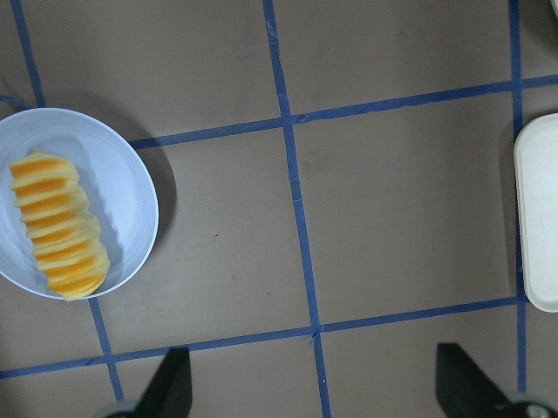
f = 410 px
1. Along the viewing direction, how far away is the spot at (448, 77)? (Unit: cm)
40.8
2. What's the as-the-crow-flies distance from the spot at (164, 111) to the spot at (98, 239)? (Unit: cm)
15.8
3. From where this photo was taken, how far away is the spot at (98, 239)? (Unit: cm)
44.3
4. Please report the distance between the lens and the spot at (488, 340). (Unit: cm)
47.4
